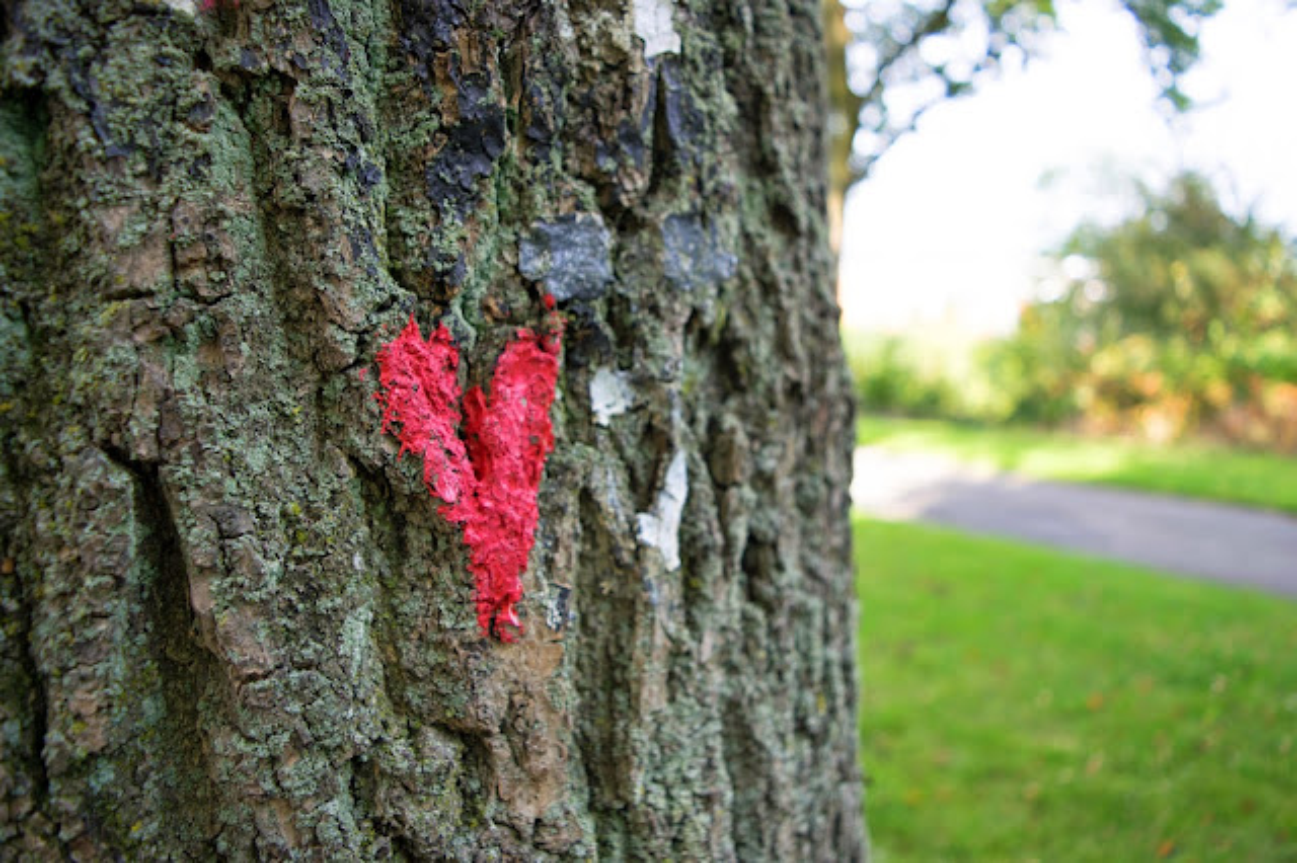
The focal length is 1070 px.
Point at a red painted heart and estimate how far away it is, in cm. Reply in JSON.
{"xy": [483, 456], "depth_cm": 37.5}
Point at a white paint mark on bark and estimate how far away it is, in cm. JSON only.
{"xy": [667, 513], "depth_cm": 41.0}
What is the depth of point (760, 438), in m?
0.45
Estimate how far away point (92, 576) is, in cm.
33.2
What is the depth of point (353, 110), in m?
0.35
